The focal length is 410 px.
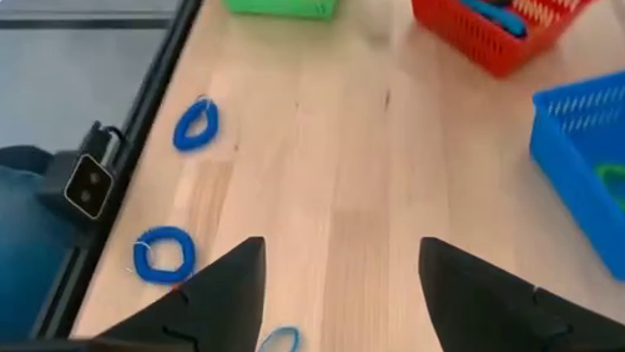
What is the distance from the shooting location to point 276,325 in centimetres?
29.1

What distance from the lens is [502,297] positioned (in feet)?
0.23

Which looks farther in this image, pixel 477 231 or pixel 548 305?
pixel 477 231

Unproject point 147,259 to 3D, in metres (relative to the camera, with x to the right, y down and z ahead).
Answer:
(-0.134, 0.067, 0.325)

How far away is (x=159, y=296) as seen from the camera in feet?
1.02

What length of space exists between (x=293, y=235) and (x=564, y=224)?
0.699ft

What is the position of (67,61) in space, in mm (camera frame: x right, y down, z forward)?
(-1075, -501, 1770)

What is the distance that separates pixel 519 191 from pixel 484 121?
0.08 metres

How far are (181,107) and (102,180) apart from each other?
0.373 feet

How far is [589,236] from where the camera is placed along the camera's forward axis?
0.30m

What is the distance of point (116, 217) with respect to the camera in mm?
353

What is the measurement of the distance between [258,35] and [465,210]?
299mm

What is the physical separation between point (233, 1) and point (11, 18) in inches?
83.67

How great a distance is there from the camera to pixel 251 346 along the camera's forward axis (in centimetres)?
8.7

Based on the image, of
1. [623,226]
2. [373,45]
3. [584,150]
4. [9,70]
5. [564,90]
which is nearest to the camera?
[623,226]

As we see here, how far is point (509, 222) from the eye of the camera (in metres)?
0.32

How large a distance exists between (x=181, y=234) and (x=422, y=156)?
0.22 meters

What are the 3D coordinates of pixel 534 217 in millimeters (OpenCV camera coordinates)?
(176, 33, 320)

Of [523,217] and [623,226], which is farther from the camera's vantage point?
[523,217]

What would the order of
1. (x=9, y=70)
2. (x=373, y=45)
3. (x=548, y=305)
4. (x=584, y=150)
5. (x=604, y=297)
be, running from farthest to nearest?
(x=9, y=70) → (x=373, y=45) → (x=584, y=150) → (x=604, y=297) → (x=548, y=305)

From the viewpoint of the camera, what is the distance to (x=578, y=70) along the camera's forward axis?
400 millimetres

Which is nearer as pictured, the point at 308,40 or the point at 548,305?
the point at 548,305

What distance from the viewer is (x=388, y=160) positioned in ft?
1.18
